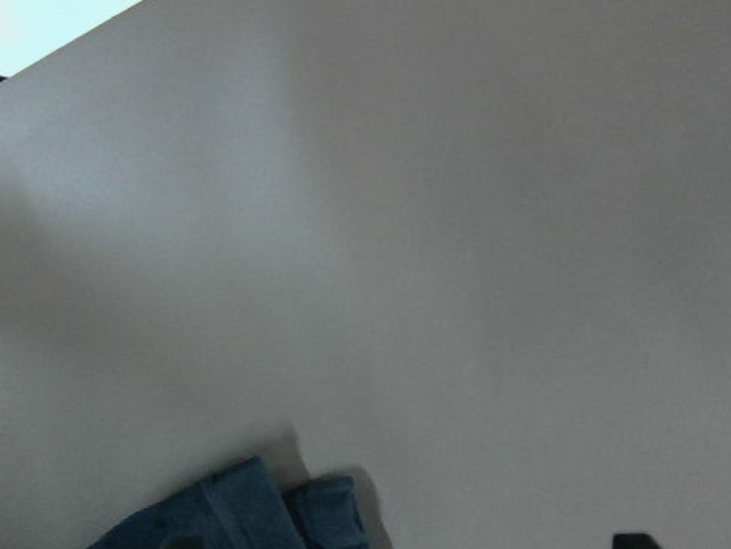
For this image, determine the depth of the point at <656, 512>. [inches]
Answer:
9.0 in
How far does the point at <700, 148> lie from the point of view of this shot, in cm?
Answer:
26.5 cm
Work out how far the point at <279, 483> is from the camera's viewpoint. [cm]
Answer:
25.6 cm
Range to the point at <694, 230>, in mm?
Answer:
255 mm
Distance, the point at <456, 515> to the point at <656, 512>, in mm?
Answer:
65 mm
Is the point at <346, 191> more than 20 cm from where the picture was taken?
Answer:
yes
